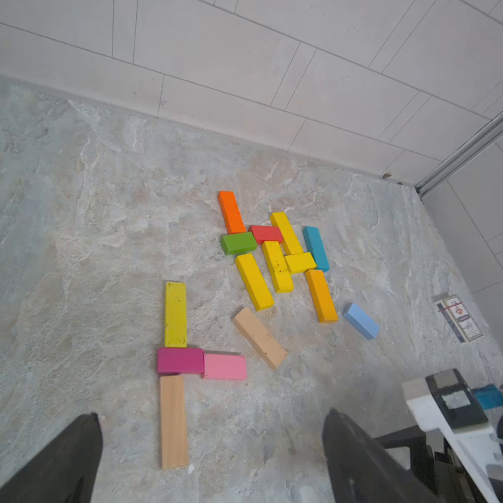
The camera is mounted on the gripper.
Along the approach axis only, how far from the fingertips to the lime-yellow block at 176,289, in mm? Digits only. 270
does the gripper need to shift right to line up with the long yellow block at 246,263 yes
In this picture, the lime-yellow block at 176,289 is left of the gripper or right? left
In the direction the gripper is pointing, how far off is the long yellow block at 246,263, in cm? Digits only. 33.8
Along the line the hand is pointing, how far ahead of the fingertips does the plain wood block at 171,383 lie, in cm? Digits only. 17.4
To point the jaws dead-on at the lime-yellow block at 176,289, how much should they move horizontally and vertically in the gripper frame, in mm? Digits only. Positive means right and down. [-52, 118]
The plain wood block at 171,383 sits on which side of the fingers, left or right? left
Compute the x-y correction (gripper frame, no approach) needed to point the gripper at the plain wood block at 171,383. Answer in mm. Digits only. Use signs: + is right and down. [-51, 179]
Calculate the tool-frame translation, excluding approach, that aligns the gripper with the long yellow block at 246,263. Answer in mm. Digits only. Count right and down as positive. [51, 114]
